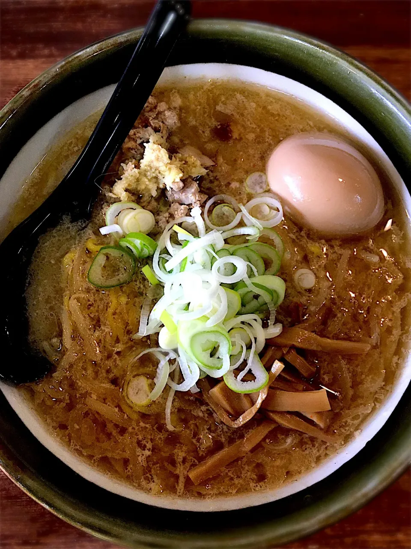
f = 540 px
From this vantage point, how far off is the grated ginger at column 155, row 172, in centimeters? 25.1 centimeters from the camera.
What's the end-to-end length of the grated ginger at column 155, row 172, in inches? Approximately 1.6 inches.
